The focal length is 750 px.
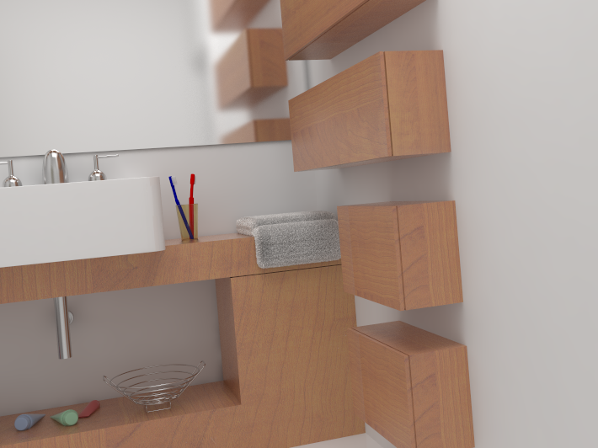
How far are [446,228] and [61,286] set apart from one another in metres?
1.22

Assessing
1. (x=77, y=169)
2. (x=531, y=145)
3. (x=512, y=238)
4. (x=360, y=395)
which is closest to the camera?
(x=531, y=145)

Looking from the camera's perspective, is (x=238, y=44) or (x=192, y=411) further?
(x=238, y=44)

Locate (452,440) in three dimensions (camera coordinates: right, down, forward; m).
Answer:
(0.37, 0.51, 1.78)

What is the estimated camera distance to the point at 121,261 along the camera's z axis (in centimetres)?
236

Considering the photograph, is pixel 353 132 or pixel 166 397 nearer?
pixel 353 132

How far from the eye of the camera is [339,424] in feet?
8.40

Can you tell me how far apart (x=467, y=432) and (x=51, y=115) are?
5.74 feet

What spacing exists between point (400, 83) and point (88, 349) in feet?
5.16

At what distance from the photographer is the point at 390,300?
1793 millimetres

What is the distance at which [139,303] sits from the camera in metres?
2.73

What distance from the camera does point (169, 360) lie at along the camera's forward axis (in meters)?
2.77

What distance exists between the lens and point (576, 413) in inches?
54.3

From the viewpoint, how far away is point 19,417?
2.42 m

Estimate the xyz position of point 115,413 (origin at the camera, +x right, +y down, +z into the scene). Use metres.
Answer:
(-0.60, 0.62, 2.51)

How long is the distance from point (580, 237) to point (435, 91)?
584 millimetres

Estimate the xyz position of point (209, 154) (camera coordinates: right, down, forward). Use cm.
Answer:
(-33, -26, 278)

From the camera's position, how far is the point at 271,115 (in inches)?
111

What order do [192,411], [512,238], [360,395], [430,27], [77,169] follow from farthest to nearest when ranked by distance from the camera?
1. [77,169]
2. [192,411]
3. [360,395]
4. [430,27]
5. [512,238]

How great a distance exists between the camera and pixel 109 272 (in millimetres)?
2354

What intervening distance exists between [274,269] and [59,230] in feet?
2.30

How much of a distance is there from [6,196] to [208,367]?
41.0 inches
